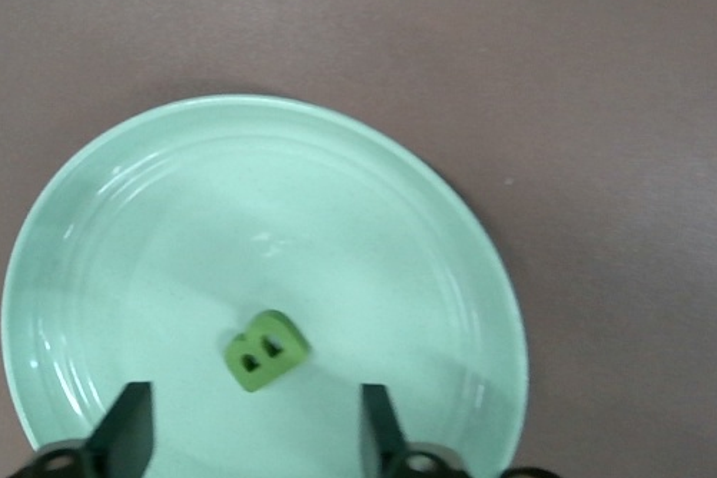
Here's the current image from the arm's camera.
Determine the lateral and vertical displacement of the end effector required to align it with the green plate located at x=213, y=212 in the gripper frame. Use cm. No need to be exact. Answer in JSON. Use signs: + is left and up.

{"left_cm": 2, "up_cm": 6}

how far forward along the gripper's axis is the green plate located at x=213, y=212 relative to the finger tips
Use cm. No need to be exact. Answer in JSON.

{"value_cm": 6}

